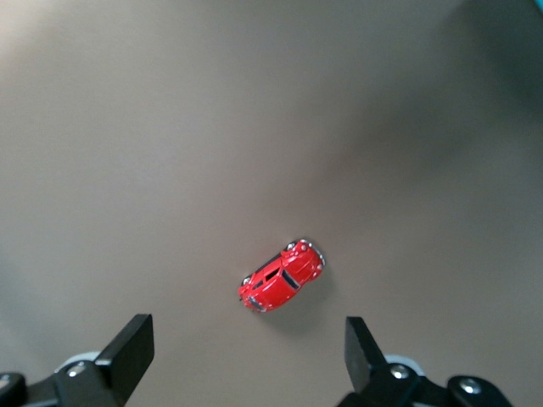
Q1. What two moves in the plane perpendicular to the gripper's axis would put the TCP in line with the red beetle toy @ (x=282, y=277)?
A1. 0.022 meters right, then 0.037 meters down

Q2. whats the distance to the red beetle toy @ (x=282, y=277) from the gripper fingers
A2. approx 0.181 meters

